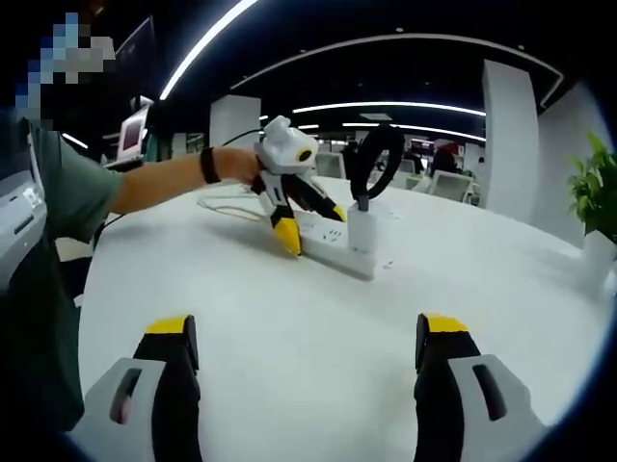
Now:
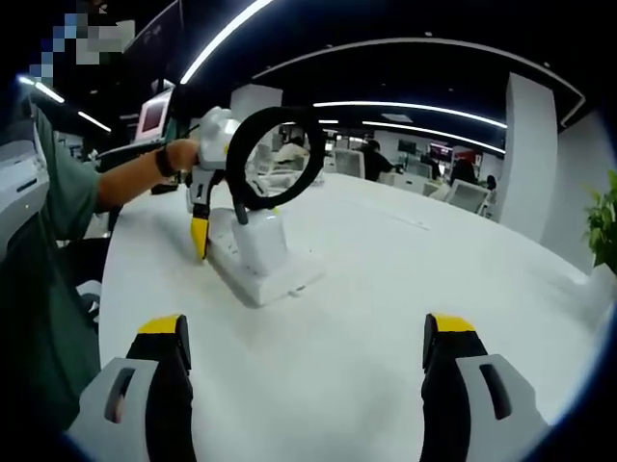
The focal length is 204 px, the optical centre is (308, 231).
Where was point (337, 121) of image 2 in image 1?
[318, 125]
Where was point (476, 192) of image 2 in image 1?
[458, 181]
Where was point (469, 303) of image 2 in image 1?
[434, 286]
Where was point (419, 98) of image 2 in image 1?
[397, 95]
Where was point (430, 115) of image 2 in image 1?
[409, 111]
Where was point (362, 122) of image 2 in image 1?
[343, 124]
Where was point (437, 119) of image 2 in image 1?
[416, 115]
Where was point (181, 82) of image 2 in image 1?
[160, 98]
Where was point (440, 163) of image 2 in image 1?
[422, 157]
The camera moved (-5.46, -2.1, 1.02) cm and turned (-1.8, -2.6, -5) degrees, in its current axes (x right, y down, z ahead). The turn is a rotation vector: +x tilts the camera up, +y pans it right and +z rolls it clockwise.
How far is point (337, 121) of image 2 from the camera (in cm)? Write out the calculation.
In image 1: (318, 125)
Lens distortion: too large to triangulate
Depth by eye ≈ 493.2 cm
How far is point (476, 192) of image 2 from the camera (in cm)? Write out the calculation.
In image 1: (458, 181)
Lens distortion: too large to triangulate
Depth by eye ≈ 128.3 cm
